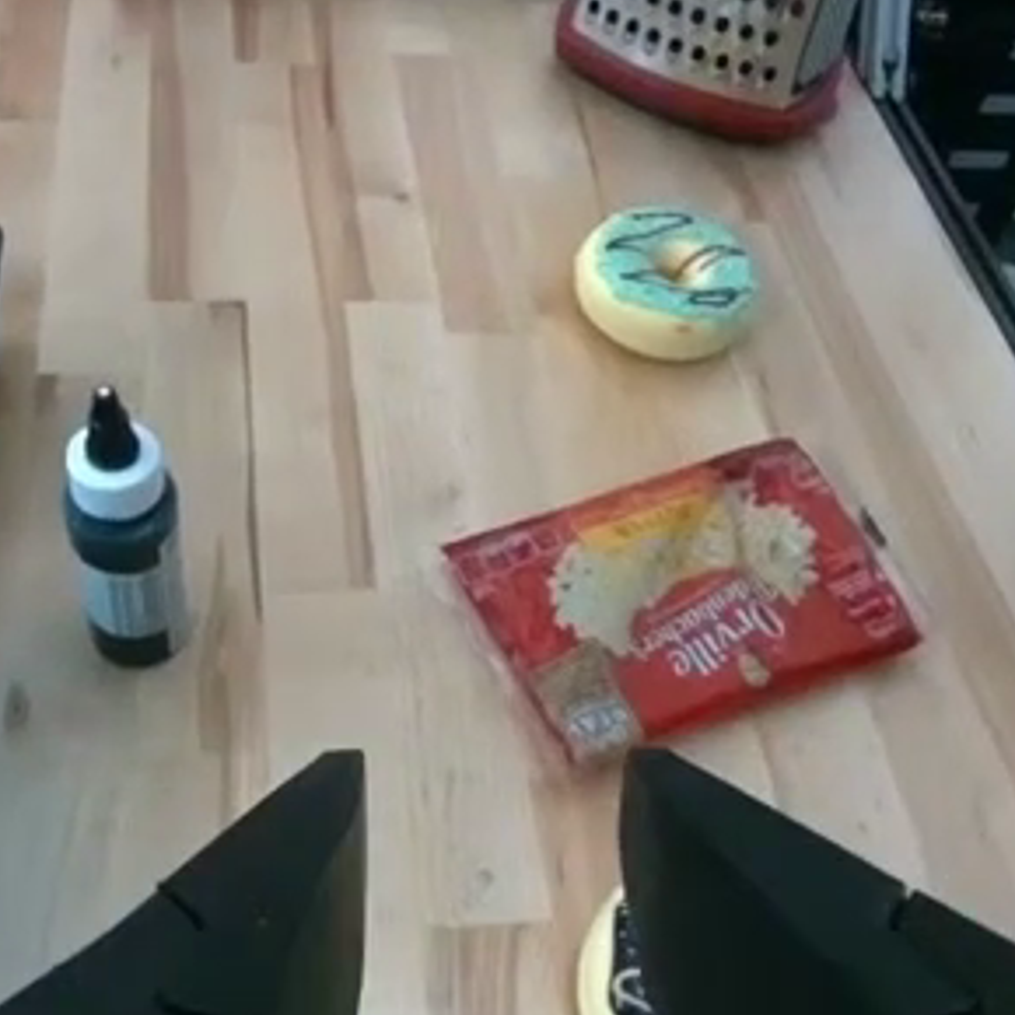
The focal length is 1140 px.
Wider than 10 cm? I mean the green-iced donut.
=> No.
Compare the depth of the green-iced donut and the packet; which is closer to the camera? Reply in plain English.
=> Of the packet and the green-iced donut, the one nearer the lens is the packet.
